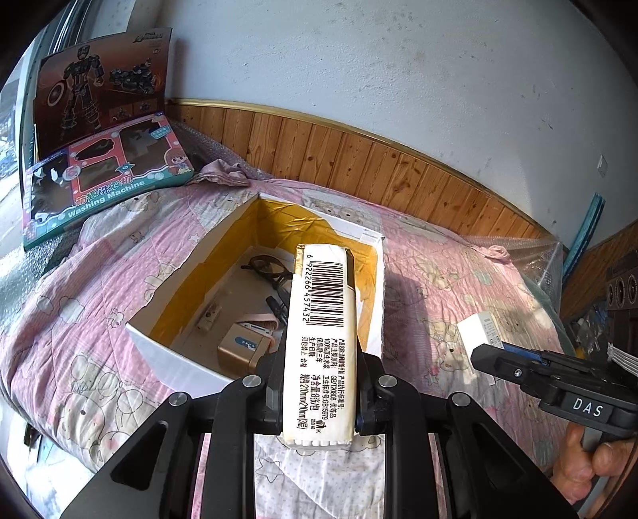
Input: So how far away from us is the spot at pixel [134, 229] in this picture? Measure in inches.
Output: ~15.5 in.
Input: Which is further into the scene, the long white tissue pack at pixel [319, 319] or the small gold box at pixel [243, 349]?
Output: The small gold box.
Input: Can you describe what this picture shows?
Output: A black gripper holds a long white pack with a barcode above an open white box containing a black cable and a small gold-brown box, all over a pink patterned cloth, with two toy boxes on the left.
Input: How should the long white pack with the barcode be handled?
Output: Grip gently without crushing it.
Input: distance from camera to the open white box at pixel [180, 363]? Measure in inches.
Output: ~6.6 in.
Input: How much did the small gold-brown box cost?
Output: The photo doesn't show what the small gold-brown box cost, so I can't tell.
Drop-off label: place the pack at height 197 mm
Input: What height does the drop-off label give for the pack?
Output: The label gives a height of 197 mm.
